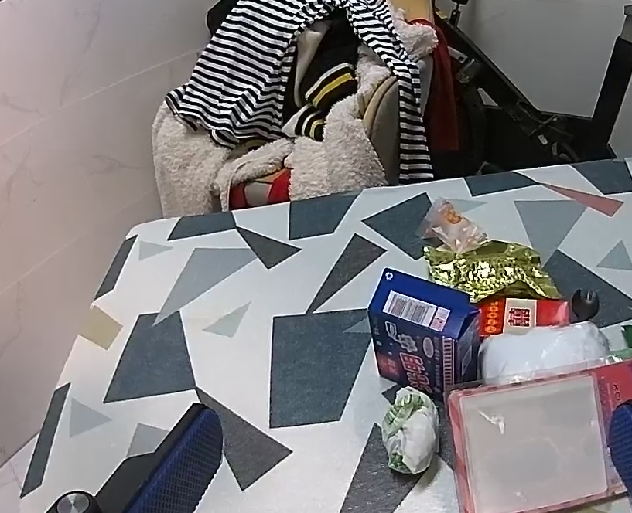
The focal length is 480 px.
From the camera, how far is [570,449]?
0.28 metres

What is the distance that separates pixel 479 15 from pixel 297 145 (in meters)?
0.88

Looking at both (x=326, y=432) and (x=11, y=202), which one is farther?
(x=11, y=202)

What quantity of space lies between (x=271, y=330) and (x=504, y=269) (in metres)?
0.25

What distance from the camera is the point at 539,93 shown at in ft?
4.30

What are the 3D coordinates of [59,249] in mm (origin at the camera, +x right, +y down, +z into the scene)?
(-643, -20, 1063)

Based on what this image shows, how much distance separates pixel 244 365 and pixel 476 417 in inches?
9.72

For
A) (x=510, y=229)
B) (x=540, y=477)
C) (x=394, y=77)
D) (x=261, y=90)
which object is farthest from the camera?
(x=261, y=90)

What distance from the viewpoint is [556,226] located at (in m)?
0.55

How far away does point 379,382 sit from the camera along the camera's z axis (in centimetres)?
41.1

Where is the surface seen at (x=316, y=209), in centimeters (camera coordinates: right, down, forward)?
(0.0, -6.8, 69.6)

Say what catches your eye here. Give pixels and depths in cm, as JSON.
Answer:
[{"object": "white plastic bag", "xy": [539, 354], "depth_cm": 32.0}, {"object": "table", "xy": [199, 373], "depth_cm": 46.7}]

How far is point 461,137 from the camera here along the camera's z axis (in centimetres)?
120.2

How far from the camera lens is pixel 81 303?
3.757 feet

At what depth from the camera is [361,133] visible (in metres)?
0.80

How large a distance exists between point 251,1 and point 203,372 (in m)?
0.82

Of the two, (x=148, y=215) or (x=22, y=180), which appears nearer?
(x=22, y=180)

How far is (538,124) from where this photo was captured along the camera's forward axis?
93.2 centimetres
